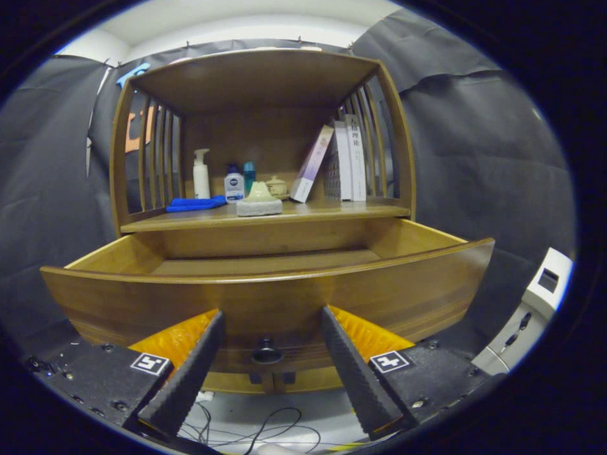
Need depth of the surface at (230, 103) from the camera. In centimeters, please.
50 centimeters
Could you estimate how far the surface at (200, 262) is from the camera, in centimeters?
40 centimeters
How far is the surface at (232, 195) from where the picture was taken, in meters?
0.59 meters
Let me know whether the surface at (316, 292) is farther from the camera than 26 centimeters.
nope
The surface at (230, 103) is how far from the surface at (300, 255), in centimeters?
55 centimeters
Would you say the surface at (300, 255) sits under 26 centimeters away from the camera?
nope
